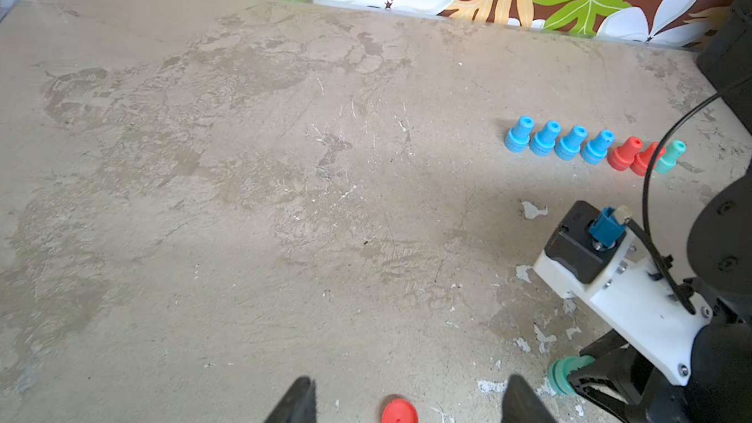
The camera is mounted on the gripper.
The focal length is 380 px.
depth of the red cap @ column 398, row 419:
271 mm
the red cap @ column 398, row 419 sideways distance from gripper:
10 mm left
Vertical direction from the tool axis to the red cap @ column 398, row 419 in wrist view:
Down
